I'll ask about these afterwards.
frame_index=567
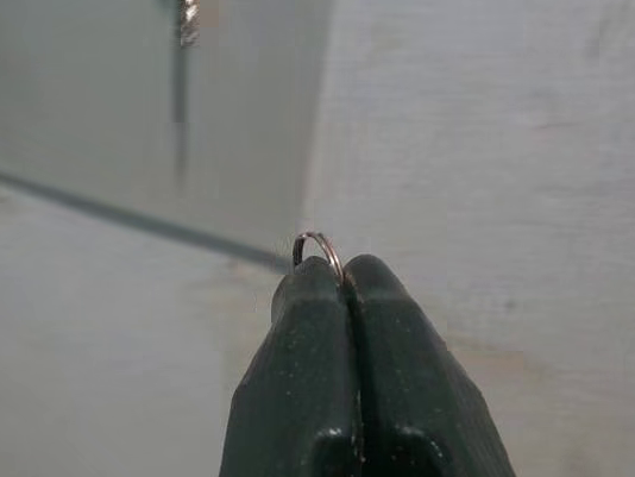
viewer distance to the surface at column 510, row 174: 20 centimetres.
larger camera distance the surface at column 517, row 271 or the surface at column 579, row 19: The surface at column 517, row 271.
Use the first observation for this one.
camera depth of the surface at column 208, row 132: 23 centimetres.
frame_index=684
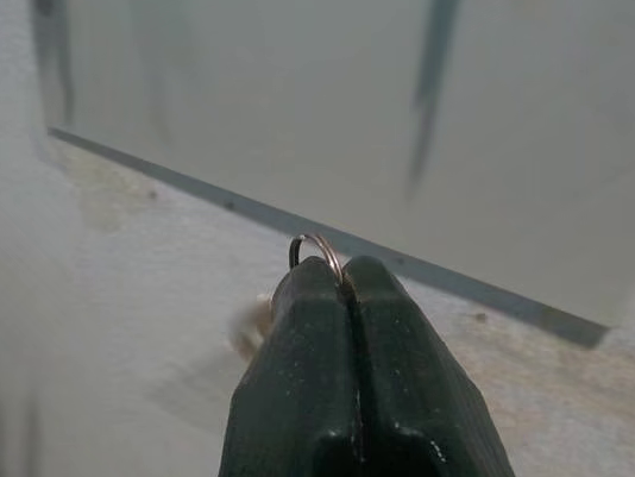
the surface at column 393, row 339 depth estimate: 7 centimetres.
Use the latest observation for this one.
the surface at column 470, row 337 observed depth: 18 centimetres.
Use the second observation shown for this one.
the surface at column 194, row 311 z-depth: 26 centimetres.
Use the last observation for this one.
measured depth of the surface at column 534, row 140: 14 centimetres.
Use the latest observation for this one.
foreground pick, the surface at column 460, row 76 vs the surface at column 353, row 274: The surface at column 353, row 274.
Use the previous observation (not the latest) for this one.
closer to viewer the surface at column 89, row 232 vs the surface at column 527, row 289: The surface at column 527, row 289.
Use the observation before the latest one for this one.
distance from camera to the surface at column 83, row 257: 30 centimetres.
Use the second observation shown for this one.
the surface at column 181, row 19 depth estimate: 20 centimetres.
